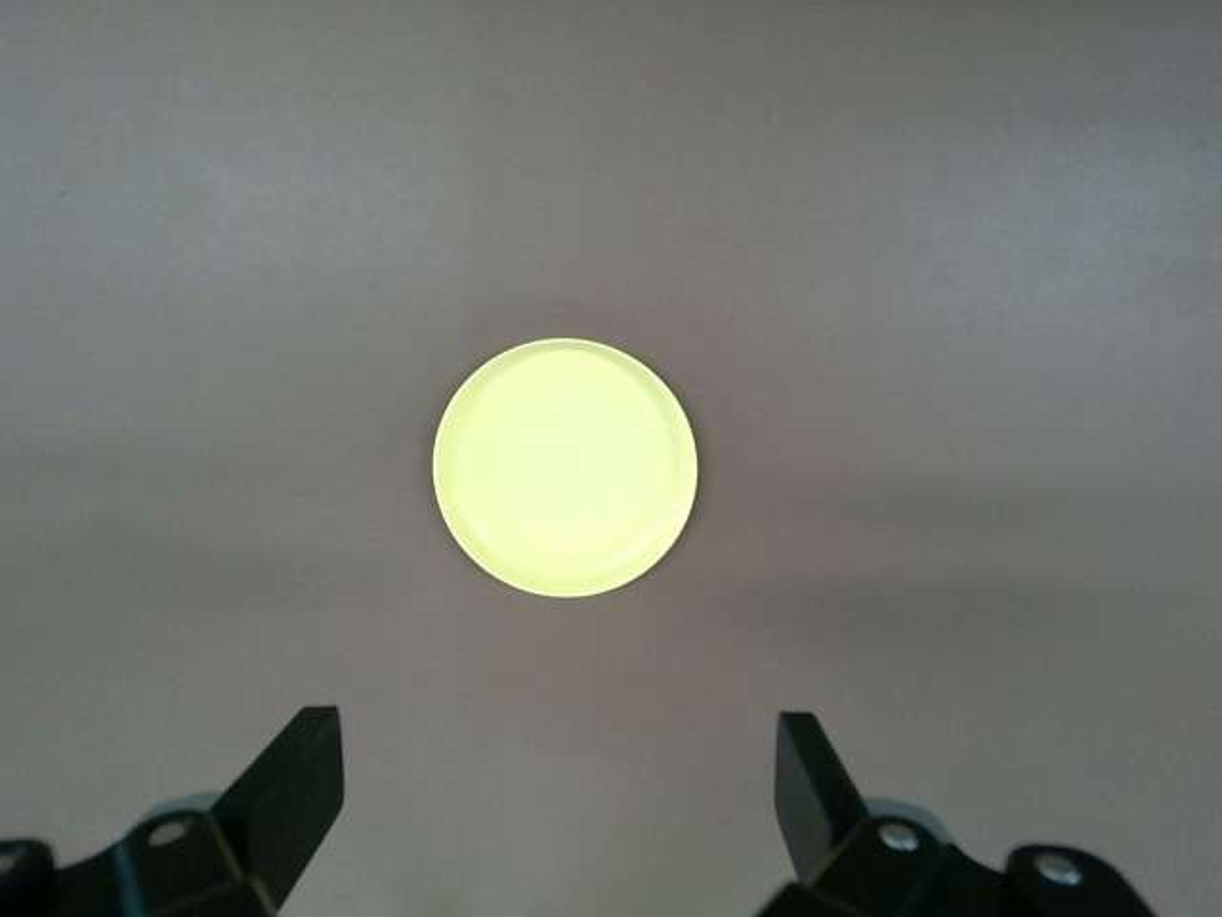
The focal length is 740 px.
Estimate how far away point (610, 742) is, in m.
0.570
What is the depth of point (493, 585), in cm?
54.6
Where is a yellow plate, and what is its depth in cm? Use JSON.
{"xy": [566, 444], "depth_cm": 52.3}
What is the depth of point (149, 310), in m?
0.507
